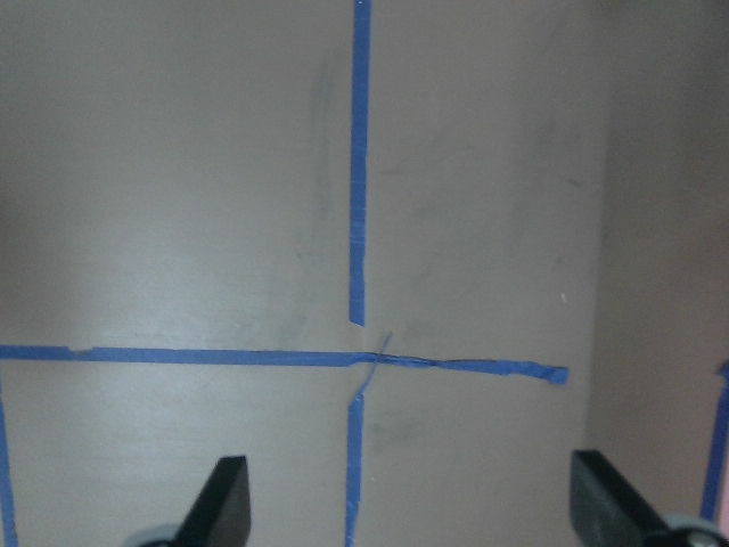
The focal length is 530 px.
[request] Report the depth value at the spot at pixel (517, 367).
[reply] 0.336 m
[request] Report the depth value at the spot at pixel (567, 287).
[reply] 0.326 m
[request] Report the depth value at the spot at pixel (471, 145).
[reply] 0.313 m
